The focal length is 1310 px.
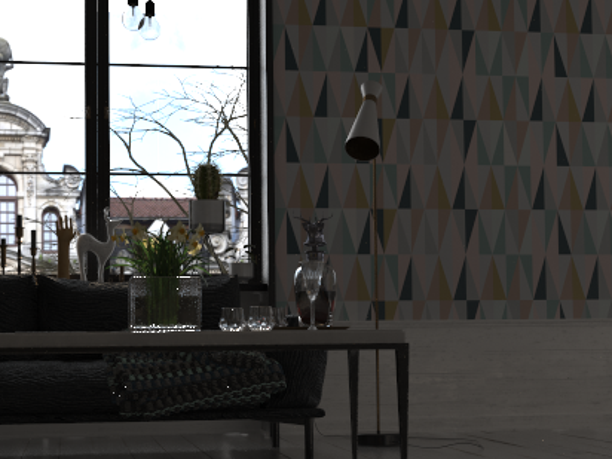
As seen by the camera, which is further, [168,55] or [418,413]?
[168,55]

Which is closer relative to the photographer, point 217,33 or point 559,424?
point 559,424

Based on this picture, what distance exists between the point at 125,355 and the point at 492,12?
3.19 m

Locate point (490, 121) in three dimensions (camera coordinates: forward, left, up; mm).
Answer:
(7191, -1007, 589)

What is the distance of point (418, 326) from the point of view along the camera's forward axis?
22.9ft

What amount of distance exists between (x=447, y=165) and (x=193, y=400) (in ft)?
8.63

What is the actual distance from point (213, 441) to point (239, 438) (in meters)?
0.25

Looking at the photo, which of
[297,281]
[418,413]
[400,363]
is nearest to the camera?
[400,363]

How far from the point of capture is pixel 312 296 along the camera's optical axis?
425cm

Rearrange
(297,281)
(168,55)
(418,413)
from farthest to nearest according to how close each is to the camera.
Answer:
(168,55)
(418,413)
(297,281)

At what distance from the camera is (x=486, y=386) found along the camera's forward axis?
7043mm

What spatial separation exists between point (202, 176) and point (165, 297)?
2.79 m

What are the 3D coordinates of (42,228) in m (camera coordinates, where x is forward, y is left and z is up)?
(37.16, 7.47, 0.04)

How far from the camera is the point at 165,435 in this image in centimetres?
690

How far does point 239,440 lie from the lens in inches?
256

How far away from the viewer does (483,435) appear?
6563 millimetres

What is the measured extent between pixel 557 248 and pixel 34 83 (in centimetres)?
3192

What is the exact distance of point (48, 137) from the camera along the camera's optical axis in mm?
37418

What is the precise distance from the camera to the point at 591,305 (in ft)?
23.6

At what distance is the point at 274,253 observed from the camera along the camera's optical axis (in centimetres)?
689

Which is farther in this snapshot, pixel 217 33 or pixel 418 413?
pixel 217 33

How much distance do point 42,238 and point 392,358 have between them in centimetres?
3119

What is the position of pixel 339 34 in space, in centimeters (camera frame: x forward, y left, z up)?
(708, -18, 104)
